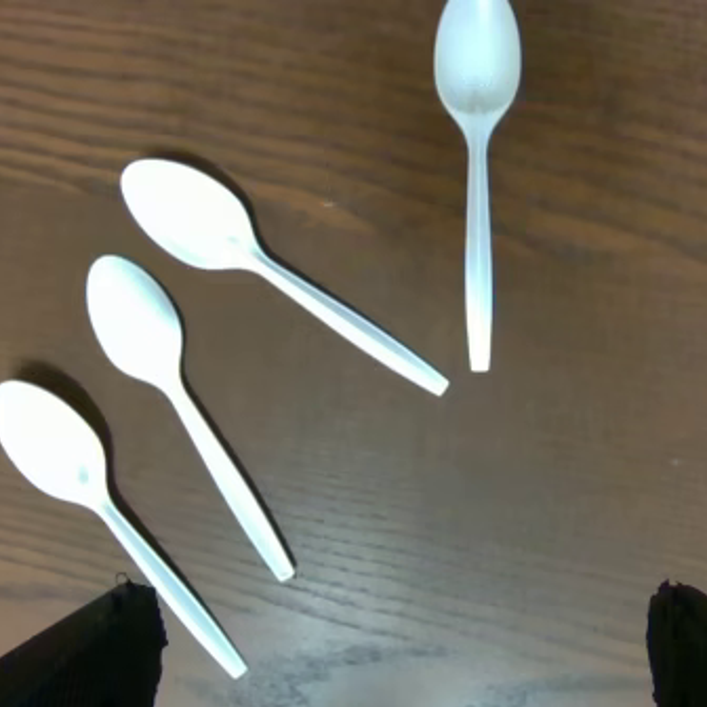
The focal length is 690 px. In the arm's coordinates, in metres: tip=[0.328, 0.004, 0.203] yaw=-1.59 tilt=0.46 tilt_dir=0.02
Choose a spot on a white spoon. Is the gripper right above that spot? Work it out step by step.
White spoon: at (135, 322)
Where the gripper would land: (403, 456)
Offset right in the picture ≈ -0.121 m
Offset up in the picture ≈ 0.060 m
Picture right, in the arm's axes = (cos(yaw), sin(yaw)) = (cos(-1.59), sin(-1.59)) = (-0.019, -1.000)
Picture up, in the arm's axes = (-sin(yaw), cos(yaw)) = (1.000, -0.019)
Move = offset right · picture right + offset up · picture up = -0.121 · (-0.019, -1.000) + 0.060 · (1.000, -0.019) = (0.062, 0.120) m
New position = tip + move = (0.328, 0.004) + (0.062, 0.120) = (0.390, 0.124) m
Distance to move = √(0.062² + 0.120²) = 0.135 m
Lined up (within 0.02 m)? 0.135 ≥ 0.02, so no
